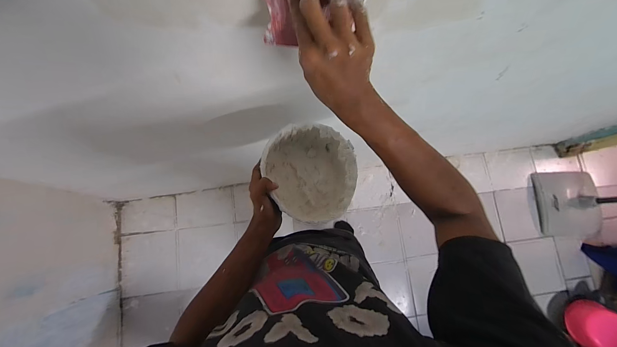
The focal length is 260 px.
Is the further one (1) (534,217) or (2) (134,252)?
(1) (534,217)

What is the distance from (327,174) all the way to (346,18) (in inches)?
13.58

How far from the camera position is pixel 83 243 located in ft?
3.02

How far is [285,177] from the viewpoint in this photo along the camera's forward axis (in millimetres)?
542

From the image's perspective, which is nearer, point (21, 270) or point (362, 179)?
point (21, 270)

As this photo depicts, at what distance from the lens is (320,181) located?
557mm

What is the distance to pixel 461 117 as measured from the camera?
1408 millimetres

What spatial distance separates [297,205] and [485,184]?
1312 millimetres

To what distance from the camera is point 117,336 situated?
1132 millimetres

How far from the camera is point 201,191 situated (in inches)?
51.01

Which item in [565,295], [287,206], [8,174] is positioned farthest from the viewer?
[565,295]

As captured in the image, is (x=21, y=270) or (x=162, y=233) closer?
(x=21, y=270)

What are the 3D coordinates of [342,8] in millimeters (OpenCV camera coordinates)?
(31, -154, 246)

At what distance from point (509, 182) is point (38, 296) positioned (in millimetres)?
2068

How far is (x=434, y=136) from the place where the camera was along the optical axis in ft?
4.84

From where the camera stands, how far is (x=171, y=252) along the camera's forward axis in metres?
1.26

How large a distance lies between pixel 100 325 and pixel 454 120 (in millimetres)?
1893

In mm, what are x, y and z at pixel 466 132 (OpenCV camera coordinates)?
(866, -225, 1436)

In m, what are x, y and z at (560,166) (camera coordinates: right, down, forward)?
(1.336, -0.037, 1.393)

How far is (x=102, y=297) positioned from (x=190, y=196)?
513 millimetres

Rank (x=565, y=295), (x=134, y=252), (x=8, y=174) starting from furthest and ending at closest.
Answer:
(x=565, y=295)
(x=134, y=252)
(x=8, y=174)

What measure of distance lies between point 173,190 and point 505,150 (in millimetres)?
1713

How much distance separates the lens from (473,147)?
1456 mm
